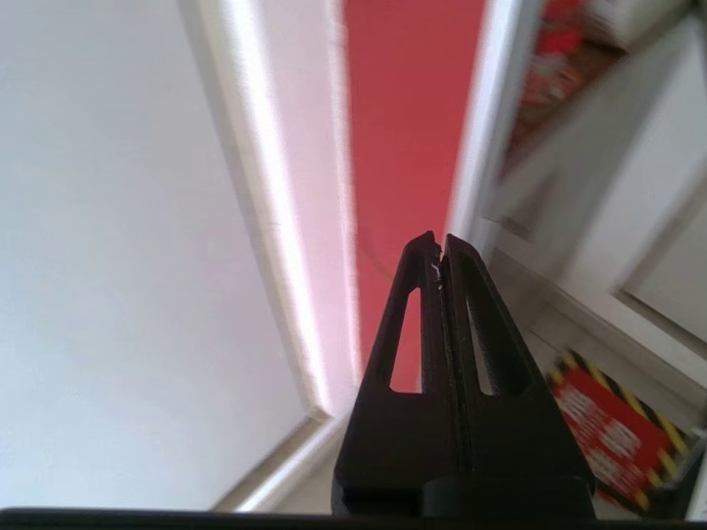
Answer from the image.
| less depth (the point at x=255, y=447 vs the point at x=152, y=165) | The point at x=152, y=165 |
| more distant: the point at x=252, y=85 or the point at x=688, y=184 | The point at x=688, y=184 |
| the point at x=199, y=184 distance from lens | 50.4 cm |
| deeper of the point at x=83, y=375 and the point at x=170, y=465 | The point at x=170, y=465 |
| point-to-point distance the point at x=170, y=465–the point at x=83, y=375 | 28.4 cm |
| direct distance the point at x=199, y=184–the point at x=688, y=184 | 100.0 cm |
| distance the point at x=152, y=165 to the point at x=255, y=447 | 63.0 cm |
